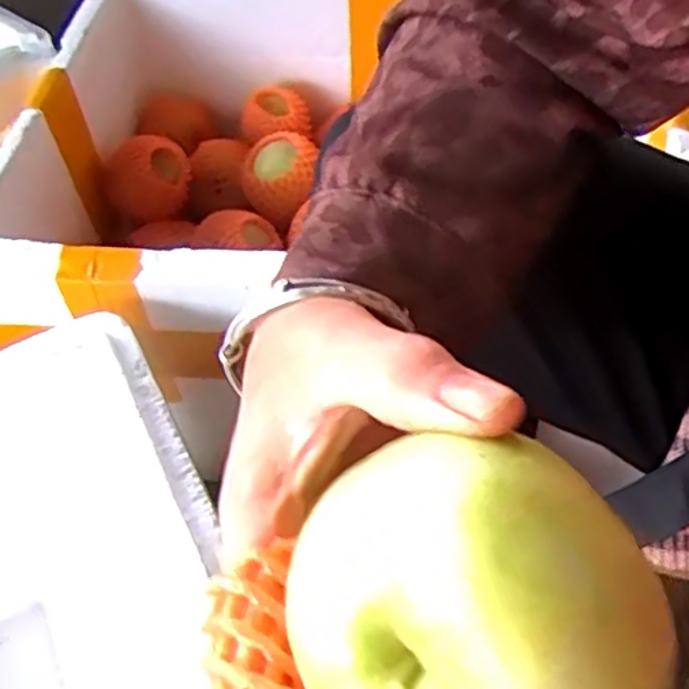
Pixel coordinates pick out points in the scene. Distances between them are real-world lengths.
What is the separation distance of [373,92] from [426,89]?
0.086 feet

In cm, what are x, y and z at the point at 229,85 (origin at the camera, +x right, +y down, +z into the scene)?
(-12.4, -28.1, 85.7)

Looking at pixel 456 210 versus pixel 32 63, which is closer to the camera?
pixel 456 210

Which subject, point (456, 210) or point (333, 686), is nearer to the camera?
point (333, 686)

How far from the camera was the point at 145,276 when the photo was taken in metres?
0.547

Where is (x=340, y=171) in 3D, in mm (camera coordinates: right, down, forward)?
(-1, -61, 281)

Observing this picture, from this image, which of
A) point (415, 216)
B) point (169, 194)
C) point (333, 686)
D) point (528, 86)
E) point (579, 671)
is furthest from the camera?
point (169, 194)

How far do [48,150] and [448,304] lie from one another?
49.4 centimetres

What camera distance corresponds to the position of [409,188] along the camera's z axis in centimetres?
27.1

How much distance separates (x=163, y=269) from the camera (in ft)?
1.804

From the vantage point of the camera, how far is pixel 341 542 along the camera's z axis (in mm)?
171

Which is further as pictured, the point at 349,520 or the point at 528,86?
the point at 528,86

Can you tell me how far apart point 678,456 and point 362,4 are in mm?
593

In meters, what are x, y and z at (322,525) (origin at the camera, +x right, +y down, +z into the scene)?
(-0.005, 0.041, 0.180)

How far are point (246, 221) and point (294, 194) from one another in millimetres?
61

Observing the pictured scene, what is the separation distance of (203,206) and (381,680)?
681 mm

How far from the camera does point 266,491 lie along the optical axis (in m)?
0.207

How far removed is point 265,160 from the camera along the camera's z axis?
0.760 meters

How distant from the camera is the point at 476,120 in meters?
0.294

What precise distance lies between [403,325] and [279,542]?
0.087 metres

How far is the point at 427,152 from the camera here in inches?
11.21

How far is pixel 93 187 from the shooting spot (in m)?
0.710

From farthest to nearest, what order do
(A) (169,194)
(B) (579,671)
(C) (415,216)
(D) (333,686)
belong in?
(A) (169,194) > (C) (415,216) > (D) (333,686) > (B) (579,671)
